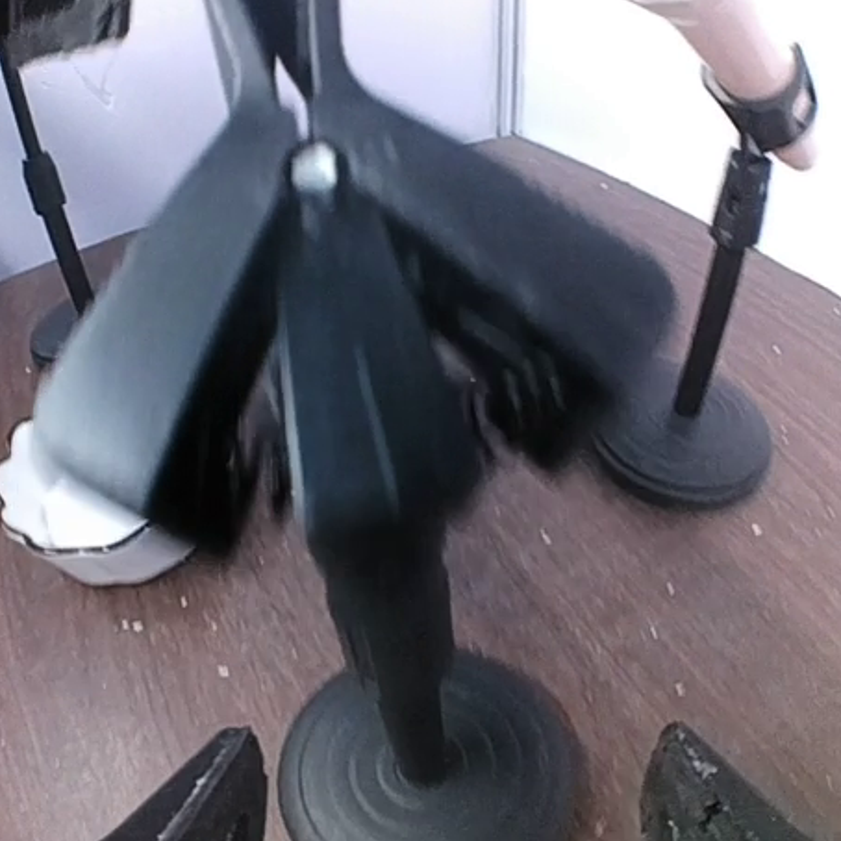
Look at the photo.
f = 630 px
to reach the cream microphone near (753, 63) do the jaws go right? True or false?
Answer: True.
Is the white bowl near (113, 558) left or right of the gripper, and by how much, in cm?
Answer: Left by 14.6 centimeters.
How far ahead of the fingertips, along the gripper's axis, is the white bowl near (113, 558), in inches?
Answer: 5.5 inches.
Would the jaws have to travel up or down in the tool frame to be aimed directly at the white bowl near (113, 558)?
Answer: Down.
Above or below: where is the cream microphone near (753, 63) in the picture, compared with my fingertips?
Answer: Above.
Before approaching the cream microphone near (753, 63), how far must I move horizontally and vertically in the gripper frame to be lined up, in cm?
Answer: Right by 10.4 centimeters, up by 13.1 centimeters.
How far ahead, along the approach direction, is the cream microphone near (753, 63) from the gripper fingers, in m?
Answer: 0.146 meters.
